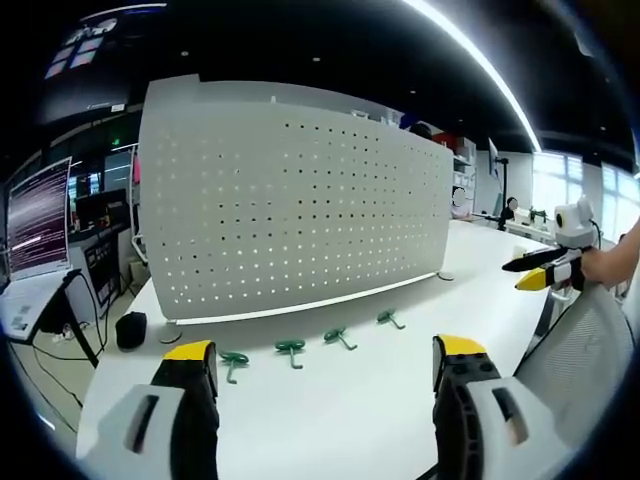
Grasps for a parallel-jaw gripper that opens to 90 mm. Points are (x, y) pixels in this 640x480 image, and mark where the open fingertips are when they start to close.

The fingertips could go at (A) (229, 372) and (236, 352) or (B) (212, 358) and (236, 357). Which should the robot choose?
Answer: A

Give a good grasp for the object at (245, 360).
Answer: [[229, 374], [239, 351]]

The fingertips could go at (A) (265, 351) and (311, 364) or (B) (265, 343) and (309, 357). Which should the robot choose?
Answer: B

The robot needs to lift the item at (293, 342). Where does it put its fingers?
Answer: [[268, 351], [312, 349]]

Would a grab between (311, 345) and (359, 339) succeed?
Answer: Yes

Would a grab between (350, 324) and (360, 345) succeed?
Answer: No

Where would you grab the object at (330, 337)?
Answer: [[327, 327], [334, 348]]

